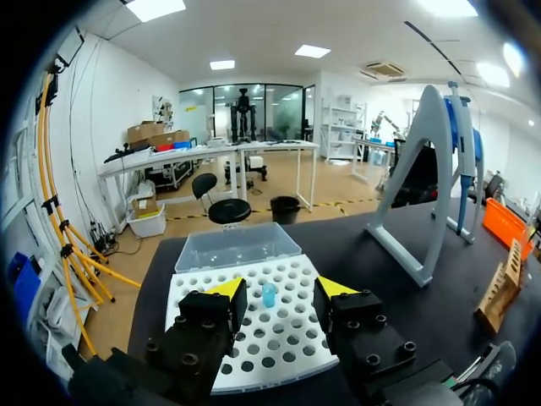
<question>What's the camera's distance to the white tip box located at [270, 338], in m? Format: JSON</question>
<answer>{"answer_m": 0.09}</answer>
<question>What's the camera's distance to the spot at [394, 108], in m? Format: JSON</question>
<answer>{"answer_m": 4.22}</answer>
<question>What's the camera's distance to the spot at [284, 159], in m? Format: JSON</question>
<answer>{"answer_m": 4.38}</answer>
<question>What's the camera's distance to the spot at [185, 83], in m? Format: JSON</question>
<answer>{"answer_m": 3.86}</answer>
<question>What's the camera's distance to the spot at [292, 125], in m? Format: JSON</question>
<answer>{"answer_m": 5.40}</answer>
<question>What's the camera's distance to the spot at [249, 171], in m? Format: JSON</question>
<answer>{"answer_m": 2.98}</answer>
